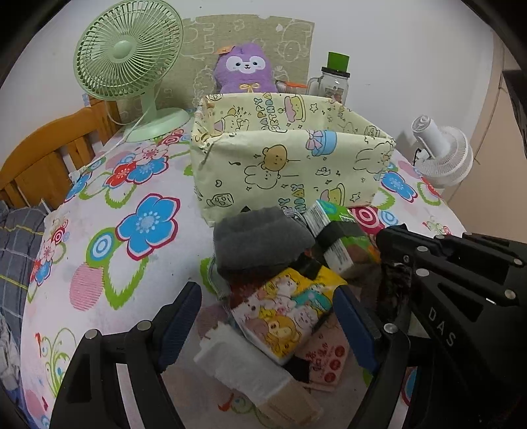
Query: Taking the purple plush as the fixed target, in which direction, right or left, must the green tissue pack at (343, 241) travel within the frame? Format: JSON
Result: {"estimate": "left"}
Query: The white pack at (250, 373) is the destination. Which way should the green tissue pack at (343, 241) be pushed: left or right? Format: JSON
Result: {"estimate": "left"}
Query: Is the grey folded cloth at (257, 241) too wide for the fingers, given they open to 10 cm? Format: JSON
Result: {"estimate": false}
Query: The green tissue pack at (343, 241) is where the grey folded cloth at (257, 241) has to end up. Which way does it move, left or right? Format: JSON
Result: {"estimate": "right"}
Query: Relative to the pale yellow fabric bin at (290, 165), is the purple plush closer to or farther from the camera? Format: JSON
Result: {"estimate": "farther"}
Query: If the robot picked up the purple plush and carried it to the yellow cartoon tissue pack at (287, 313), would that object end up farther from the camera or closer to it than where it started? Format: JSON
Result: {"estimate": "closer"}
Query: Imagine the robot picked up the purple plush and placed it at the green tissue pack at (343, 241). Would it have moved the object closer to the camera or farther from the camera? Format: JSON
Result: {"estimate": "closer"}
